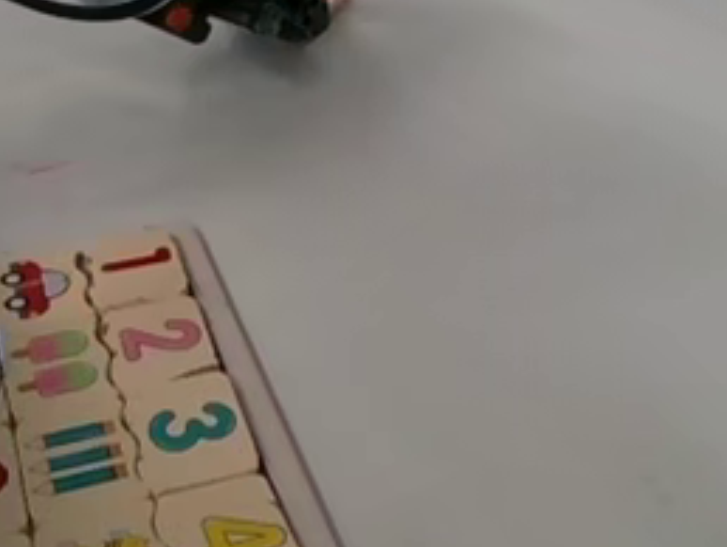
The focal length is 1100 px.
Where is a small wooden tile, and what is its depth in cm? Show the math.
Position in the image: (193, 429)
Edges: (138, 444), (245, 418)
Size in pixels = √((245 - 138)² + (444 - 418)²) = 110 px
Physical size ≈ 2.7 cm
Depth = focal length × physical size / size in pixels = 1100 × 2.7 / 110 = 27.0 cm
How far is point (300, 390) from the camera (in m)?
0.282
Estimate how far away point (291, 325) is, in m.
0.304
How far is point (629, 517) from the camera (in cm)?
24.5
